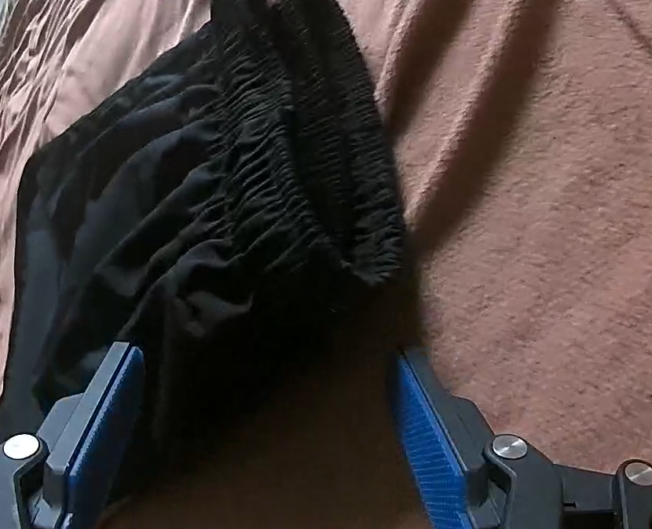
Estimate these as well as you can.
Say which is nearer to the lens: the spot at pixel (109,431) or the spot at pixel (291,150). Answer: The spot at pixel (109,431)
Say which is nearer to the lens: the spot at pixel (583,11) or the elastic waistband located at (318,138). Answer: The spot at pixel (583,11)
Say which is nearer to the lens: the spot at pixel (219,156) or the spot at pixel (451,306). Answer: The spot at pixel (451,306)
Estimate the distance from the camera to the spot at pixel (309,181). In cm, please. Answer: Approx. 13.8 cm
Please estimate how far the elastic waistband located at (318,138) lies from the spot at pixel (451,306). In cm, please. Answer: Approx. 6.2 cm
